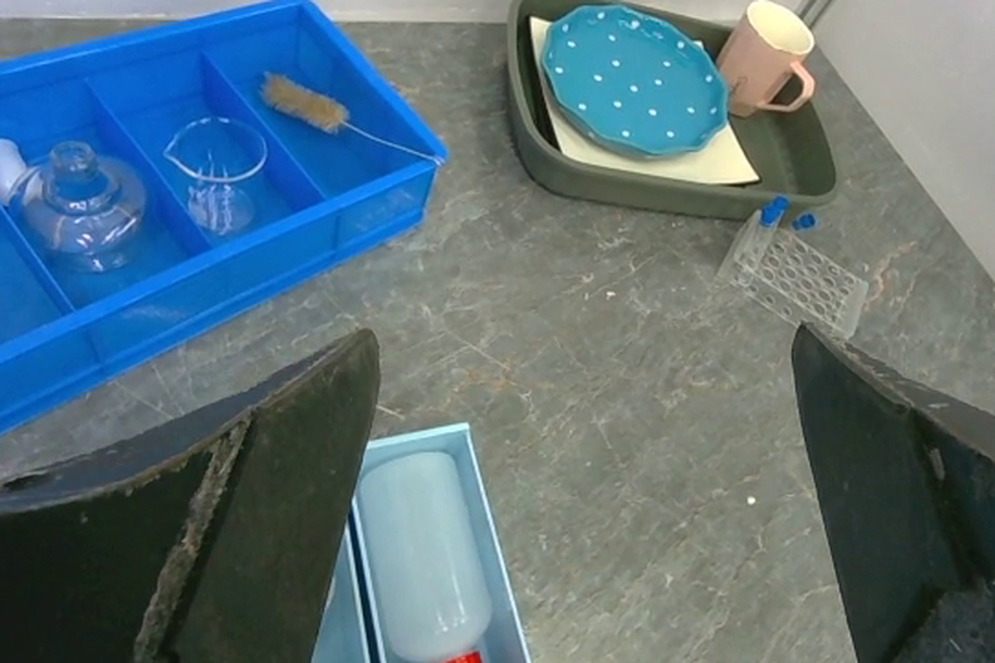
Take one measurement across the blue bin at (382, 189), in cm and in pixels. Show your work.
True span ≈ 20.6 cm
Edges: (95, 42), (232, 313)
Apparent span = √((232 − 95)² + (313 − 42)²) = 304 px
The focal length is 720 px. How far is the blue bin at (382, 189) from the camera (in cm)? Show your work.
Distance from the camera = focal length × true span ÷ apparent span = 720 × 20.6 ÷ 304 = 48.8 cm
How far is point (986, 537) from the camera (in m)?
0.076
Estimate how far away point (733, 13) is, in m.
0.990
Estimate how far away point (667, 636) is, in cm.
48.1
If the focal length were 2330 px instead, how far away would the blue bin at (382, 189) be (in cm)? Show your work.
Distance from the camera = focal length × true span ÷ apparent span = 2330 × 20.6 ÷ 304 = 157.9 cm
